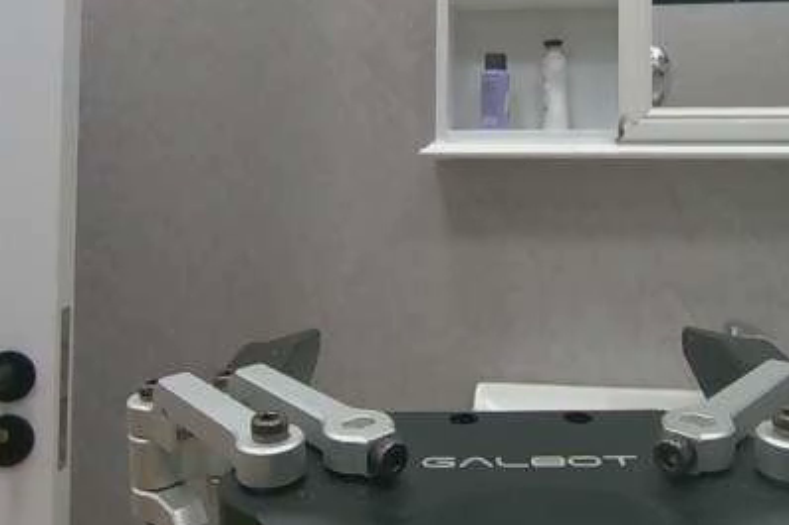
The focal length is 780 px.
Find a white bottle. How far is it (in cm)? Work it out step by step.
Location: (554, 105)
Edges: (555, 40), (555, 129)
Apparent size = 129 − 40 = 89 px
Physical size ≈ 13.7 cm
Distance = focal length × physical size ÷ apparent size = 780 × 13.7 ÷ 89 = 120.1 cm
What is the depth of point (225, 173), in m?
1.308
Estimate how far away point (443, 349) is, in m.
1.254
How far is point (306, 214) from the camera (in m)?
1.288
